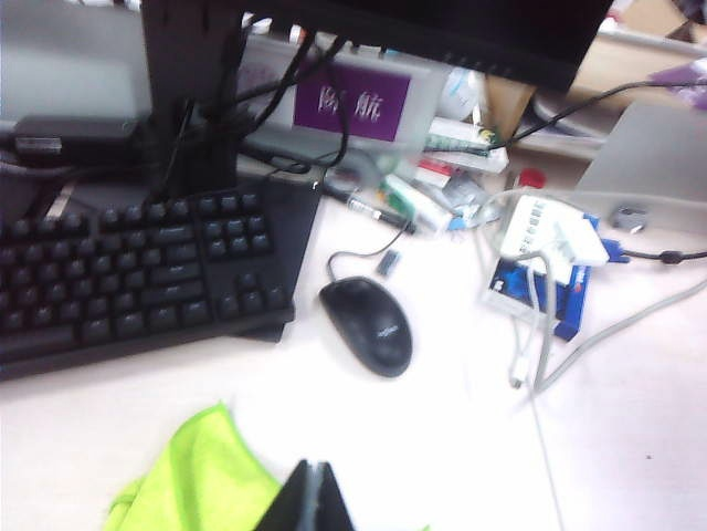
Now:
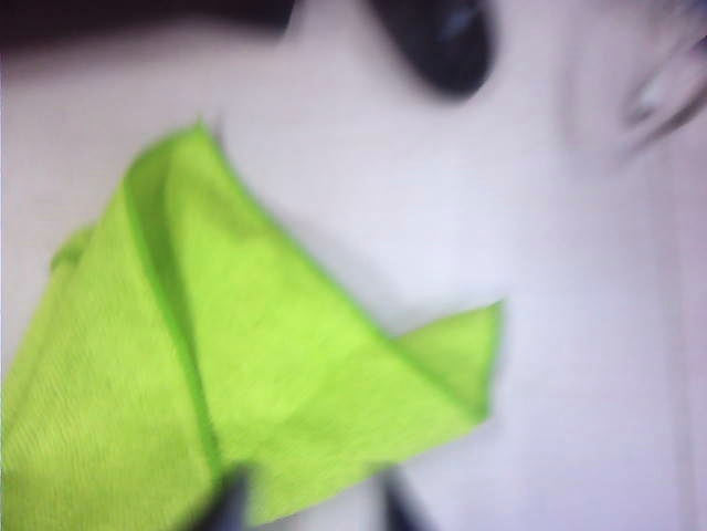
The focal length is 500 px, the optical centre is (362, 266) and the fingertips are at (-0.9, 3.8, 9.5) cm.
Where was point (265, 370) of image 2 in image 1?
out of view
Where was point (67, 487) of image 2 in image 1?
out of view
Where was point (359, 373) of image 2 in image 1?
out of view
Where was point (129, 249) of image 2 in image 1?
[169, 491]
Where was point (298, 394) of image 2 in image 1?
out of view
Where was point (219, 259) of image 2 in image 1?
[226, 498]
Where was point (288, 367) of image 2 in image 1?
out of view
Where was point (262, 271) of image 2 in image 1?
[255, 508]
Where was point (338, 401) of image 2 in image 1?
out of view
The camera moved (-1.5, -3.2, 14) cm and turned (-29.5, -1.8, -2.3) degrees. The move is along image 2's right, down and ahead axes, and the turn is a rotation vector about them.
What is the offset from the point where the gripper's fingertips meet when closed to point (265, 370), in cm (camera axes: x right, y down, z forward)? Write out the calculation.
Same point in image 1: out of view, so can't triangulate
Depth ≈ 22.9 cm
Right of the camera = (x − centre x) × depth / focal length = (265 − 362) × 22.9 / 500 = -4.4 cm
Down from the camera = (y − centre y) × depth / focal length = (370 − 266) × 22.9 / 500 = 4.8 cm
From the fingertips = (right, down, depth) − fingertips = (-4.4, 4.8, 22.9) − (-0.9, 3.8, 9.5) = (-3.5, 1.0, 13.4) cm
Between the fingers? no
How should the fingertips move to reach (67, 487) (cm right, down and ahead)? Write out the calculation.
Same point in image 1: out of view, so can't triangulate
Depth ≈ 20.8 cm
Right of the camera = (x − centre x) × depth / focal length = (67 − 362) × 20.8 / 500 = -12.3 cm
Down from the camera = (y − centre y) × depth / focal length = (487 − 266) × 20.8 / 500 = 9.2 cm
From the fingertips = (right, down, depth) − fingertips = (-12.3, 9.2, 20.8) − (-0.9, 3.8, 9.5) = (-11.4, 5.4, 11.3) cm
Between the fingers? no
